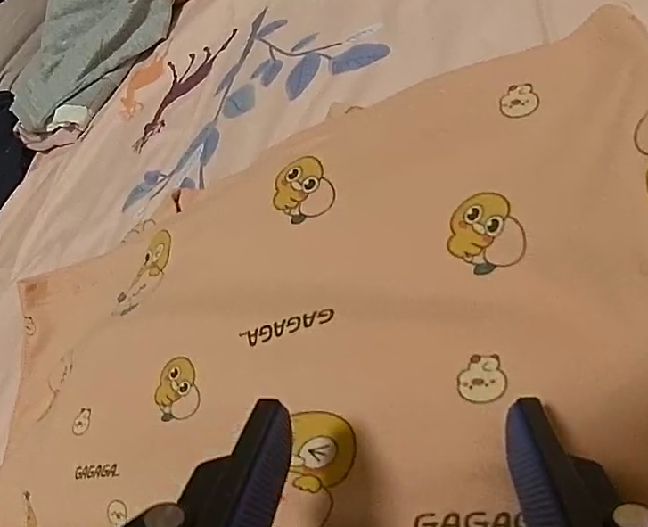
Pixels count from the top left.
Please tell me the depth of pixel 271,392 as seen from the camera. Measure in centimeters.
Roughly 16.3 cm.

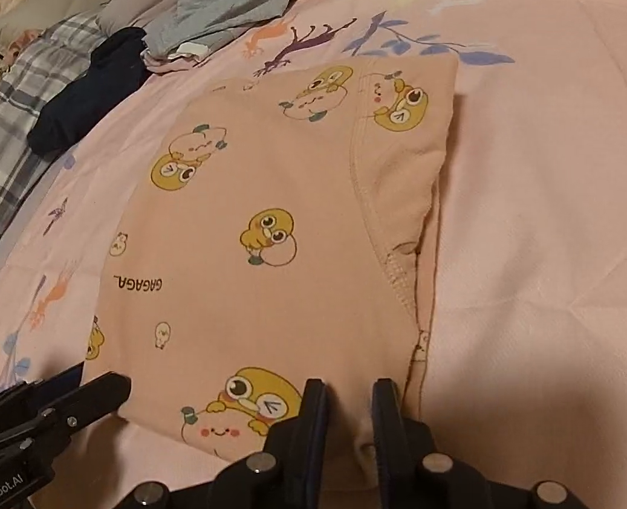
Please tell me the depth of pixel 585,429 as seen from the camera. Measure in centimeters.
Roughly 7.8 cm.

